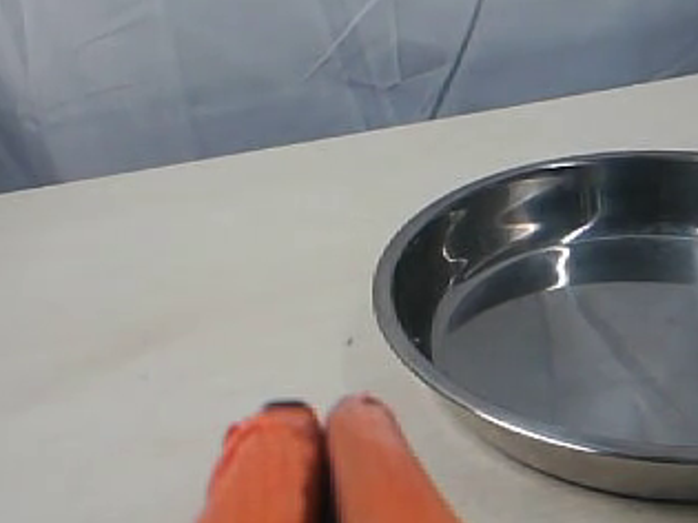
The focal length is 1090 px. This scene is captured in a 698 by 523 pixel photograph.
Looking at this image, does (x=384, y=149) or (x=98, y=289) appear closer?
(x=98, y=289)

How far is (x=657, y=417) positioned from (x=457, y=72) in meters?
0.409

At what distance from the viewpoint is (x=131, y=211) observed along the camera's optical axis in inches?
26.17

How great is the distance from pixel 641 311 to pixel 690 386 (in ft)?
0.185

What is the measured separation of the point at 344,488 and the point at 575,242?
0.471m

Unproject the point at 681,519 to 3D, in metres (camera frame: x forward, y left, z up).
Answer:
(0.400, -0.117, -0.091)

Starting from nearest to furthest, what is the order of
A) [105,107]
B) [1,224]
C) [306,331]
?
[306,331] → [1,224] → [105,107]

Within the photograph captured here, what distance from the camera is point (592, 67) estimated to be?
0.815 meters

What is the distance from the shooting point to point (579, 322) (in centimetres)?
51.2

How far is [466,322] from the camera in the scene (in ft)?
1.692

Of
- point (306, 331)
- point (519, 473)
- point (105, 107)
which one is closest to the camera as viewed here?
point (519, 473)

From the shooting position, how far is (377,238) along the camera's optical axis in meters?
0.601

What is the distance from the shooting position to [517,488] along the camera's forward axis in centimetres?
41.8

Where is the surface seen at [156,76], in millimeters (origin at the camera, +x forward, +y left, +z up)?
(779, 140, 134)

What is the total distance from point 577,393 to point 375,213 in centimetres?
19.7

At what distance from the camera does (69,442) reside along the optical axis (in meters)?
0.471

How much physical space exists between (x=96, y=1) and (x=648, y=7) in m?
0.397

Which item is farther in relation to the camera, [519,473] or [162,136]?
[162,136]

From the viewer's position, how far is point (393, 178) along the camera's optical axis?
666 mm

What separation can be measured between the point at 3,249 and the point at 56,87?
182mm

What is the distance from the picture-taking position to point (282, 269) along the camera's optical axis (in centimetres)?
58.3

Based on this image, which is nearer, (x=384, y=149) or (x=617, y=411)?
(x=617, y=411)

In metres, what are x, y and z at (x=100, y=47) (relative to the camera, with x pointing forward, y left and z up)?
(0.764, 0.177, 0.152)
